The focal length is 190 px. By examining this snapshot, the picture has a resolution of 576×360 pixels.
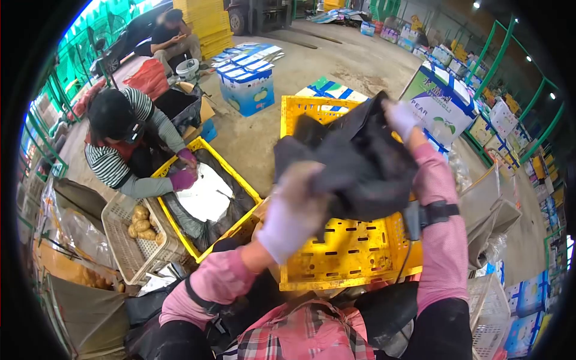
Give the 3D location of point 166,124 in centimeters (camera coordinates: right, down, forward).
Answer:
(-62.5, -33.5, 68.2)

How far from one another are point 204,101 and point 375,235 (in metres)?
1.10

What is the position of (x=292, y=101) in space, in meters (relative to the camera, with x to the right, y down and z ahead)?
(-0.013, -0.325, 0.586)

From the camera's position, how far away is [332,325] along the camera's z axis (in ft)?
0.85

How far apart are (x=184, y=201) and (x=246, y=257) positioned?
743mm

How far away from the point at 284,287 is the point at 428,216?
0.29m

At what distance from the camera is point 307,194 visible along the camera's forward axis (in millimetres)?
236

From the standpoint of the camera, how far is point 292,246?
0.758 ft

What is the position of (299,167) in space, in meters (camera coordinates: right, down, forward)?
(0.004, -0.035, 0.240)

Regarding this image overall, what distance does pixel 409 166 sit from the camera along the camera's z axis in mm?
244

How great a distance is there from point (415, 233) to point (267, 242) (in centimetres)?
23.9

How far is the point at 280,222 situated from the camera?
236 mm

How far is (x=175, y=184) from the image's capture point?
728 millimetres

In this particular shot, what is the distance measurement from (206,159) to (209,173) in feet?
0.38

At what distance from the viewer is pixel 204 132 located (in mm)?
1079

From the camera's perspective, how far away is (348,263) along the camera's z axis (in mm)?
545

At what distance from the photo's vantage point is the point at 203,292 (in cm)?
23.4

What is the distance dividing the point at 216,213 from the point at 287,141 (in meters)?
0.50
